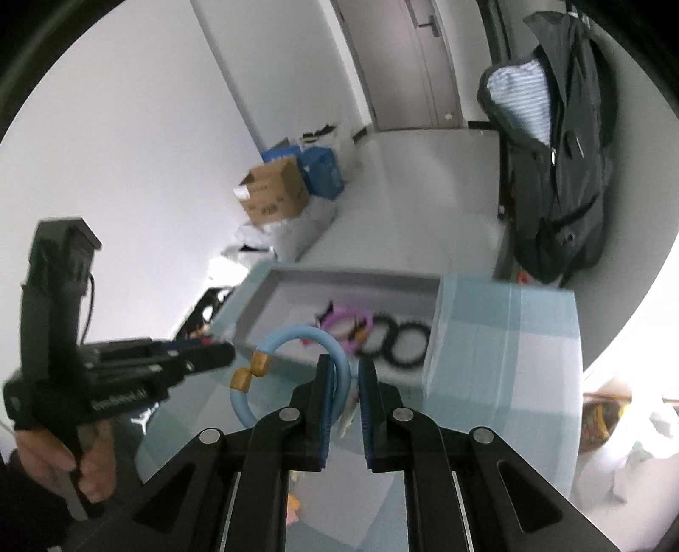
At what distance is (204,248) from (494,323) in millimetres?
1118

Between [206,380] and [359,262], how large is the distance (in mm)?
773

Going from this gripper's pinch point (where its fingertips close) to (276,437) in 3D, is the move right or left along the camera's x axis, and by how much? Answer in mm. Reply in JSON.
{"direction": "left", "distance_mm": 22}

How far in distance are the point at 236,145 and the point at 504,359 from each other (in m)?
1.309

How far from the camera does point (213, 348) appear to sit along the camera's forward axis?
0.517ft

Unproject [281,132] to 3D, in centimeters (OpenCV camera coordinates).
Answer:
(-38.1, -94.2, 127.6)

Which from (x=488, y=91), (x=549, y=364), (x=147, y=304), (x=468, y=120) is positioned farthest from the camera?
(x=468, y=120)

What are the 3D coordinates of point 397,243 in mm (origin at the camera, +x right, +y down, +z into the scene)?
(194, -196, 993)

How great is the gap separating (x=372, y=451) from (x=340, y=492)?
14.7 cm

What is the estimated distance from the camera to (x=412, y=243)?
97.2cm

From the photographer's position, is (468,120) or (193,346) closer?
(193,346)

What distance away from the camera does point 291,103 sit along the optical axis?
1268 mm

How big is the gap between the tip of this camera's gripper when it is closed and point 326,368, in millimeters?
26

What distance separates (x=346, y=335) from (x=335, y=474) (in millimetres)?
135

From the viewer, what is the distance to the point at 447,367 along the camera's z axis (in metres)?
0.212

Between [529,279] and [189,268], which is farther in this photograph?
[189,268]

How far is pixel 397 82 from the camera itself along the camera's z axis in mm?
1677

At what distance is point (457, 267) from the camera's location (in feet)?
2.721

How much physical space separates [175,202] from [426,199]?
1.115 metres

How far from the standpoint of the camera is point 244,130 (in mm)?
1030

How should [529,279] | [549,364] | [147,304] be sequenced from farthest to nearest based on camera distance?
1. [147,304]
2. [529,279]
3. [549,364]

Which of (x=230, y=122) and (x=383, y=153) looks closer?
(x=230, y=122)

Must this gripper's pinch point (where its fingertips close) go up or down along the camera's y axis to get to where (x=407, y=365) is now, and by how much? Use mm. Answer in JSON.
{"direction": "down", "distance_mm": 26}

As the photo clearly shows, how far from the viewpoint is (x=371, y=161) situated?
5.371ft

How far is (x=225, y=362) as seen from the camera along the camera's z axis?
16.3 cm

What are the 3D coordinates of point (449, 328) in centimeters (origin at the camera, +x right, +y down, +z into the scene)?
(9.8, 3.2, 23.8)

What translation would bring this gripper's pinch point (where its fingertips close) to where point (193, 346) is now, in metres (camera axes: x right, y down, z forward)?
(-0.106, -0.001, 0.025)
